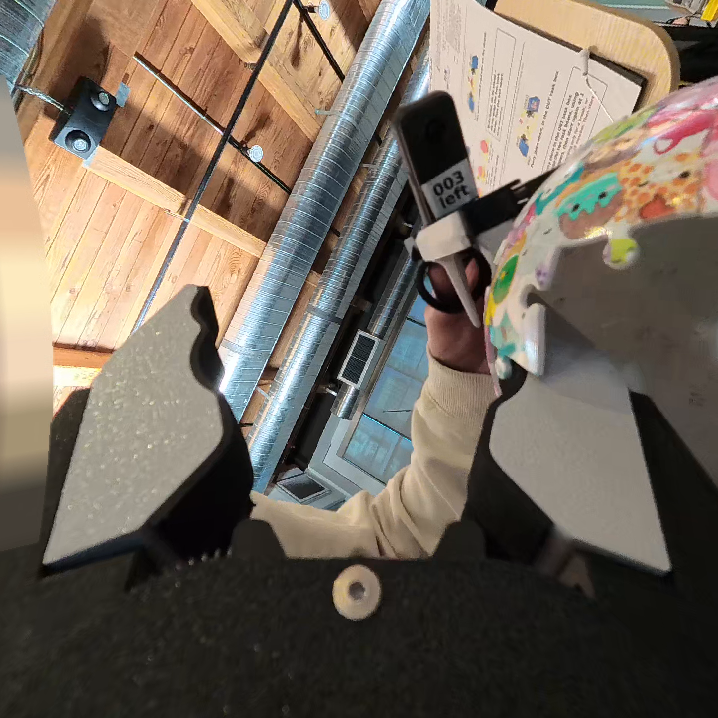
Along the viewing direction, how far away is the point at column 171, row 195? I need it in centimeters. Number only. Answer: 243.9
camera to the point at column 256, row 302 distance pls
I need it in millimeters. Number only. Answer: 3172
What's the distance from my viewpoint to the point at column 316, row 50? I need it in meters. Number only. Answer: 3.189
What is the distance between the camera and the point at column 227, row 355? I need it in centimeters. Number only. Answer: 324.4
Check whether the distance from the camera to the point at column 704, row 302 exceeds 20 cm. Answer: Nope.
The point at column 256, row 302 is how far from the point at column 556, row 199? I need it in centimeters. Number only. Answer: 323.5
